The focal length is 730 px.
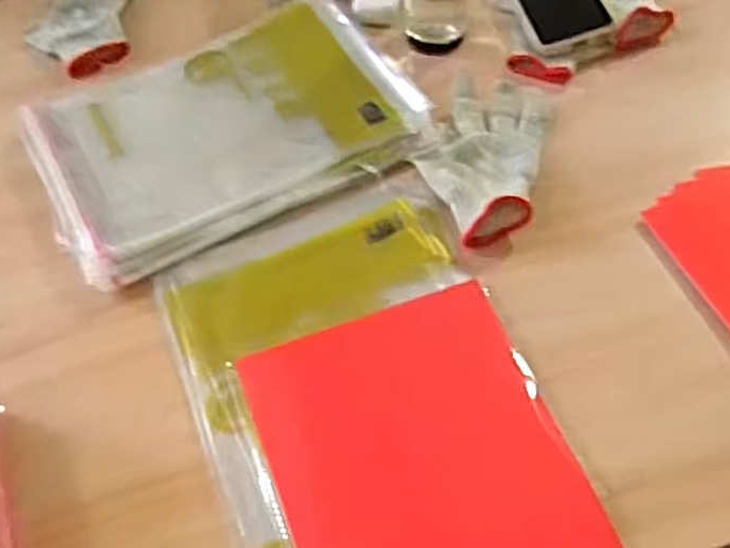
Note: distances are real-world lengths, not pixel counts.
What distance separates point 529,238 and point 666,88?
25.1 cm

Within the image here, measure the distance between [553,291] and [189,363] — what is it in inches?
11.94

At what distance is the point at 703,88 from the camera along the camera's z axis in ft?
2.525

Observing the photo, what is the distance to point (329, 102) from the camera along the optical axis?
74.7 cm

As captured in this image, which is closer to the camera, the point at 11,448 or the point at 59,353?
the point at 11,448

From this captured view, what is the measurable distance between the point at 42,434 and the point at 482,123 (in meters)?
0.475

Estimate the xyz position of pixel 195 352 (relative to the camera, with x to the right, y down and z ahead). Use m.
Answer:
(-0.137, 0.067, 0.591)

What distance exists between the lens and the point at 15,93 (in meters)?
0.804

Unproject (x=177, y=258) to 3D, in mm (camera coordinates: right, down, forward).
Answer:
(-162, -8, 647)

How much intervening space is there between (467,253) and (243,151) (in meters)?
0.240

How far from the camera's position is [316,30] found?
2.630 ft

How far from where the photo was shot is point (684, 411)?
514mm

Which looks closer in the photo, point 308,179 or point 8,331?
point 8,331

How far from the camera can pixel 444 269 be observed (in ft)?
2.050

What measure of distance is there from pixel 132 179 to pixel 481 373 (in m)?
0.372

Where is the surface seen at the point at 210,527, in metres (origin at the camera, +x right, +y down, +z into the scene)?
(-0.110, 0.181, 0.494)

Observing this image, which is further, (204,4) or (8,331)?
(204,4)

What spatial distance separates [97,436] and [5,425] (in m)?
0.073

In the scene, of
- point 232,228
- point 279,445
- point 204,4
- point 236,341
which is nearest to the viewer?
point 279,445

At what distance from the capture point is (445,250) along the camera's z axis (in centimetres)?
63.4

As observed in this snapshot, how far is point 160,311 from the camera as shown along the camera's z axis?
621 millimetres

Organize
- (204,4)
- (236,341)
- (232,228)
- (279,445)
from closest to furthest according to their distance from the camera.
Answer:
(279,445) < (236,341) < (232,228) < (204,4)

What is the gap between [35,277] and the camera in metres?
0.647
